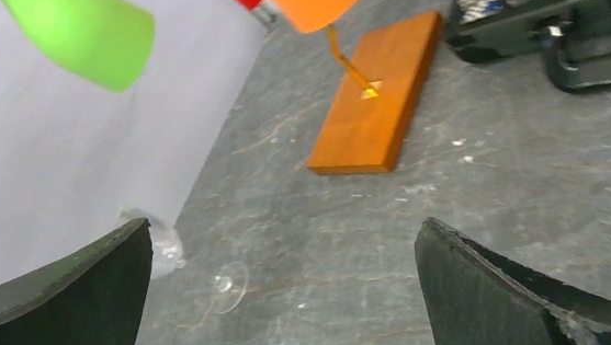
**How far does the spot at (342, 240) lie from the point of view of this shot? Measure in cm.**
50.1 cm

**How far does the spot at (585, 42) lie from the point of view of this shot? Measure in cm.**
39.2 cm

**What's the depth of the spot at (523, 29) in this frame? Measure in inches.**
16.7 in

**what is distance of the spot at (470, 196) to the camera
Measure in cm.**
42.1 cm

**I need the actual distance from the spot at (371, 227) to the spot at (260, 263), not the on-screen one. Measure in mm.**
163 mm

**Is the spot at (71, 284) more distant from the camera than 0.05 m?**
yes

